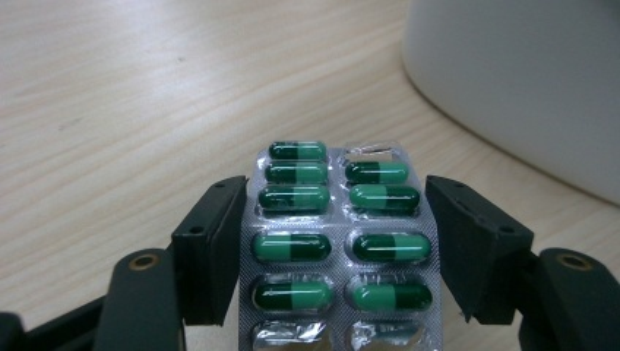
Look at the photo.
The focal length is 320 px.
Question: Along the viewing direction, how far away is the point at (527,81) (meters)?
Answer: The point at (527,81) lies at roughly 0.120 metres from the camera.

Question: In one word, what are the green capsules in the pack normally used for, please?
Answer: Medication

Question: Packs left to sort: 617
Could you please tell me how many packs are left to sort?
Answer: 617 packs

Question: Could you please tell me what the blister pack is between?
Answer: Two black gripper fingers

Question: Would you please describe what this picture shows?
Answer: A black gripper holds a blister pack of green capsules above a light wood-grain surface, with a pale rounded object at the upper right.

